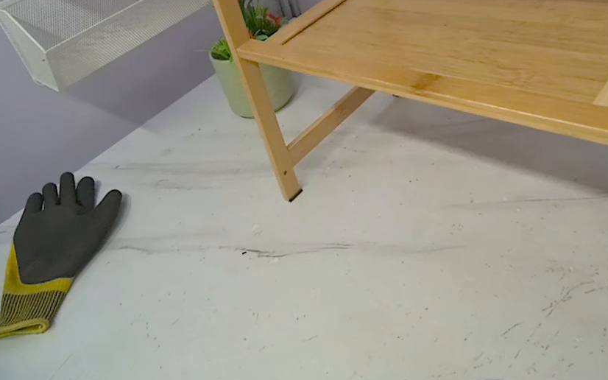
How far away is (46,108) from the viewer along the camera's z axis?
2.405 ft

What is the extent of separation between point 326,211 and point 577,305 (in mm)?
243

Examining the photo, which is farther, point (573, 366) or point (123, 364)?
point (123, 364)

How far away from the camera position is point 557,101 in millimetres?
268

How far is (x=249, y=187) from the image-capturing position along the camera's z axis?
23.32 inches

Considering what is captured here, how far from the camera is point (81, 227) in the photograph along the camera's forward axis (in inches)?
23.48

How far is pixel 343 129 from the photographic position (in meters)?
0.627

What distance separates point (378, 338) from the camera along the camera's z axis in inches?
15.97

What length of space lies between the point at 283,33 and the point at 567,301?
12.28 inches

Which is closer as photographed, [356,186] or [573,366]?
[573,366]

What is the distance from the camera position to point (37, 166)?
2.469 ft

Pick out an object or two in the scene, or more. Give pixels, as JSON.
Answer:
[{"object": "small potted plant", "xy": [279, 88]}]

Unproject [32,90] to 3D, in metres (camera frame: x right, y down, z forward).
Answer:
(-0.392, -0.139, 0.713)

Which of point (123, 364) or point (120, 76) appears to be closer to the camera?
point (123, 364)

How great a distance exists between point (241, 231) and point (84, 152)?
0.391 metres

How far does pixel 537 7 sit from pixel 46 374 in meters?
0.513

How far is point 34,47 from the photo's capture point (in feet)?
1.879

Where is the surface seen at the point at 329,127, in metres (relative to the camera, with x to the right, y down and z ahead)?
(0.029, -0.071, 0.567)
